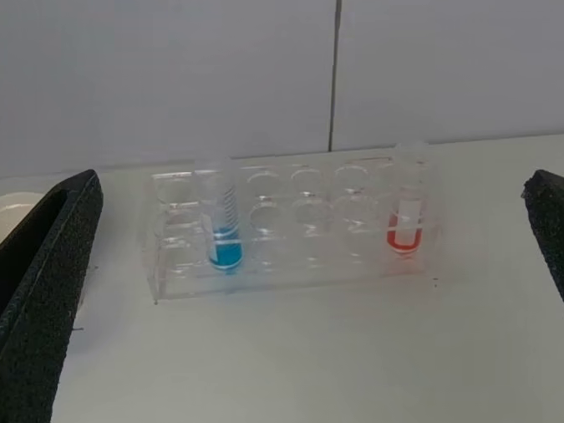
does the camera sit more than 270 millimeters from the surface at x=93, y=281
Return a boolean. True
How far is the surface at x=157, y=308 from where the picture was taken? 46 centimeters
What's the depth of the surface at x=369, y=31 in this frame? 48 centimeters
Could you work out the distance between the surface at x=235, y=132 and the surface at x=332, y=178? 11 centimeters
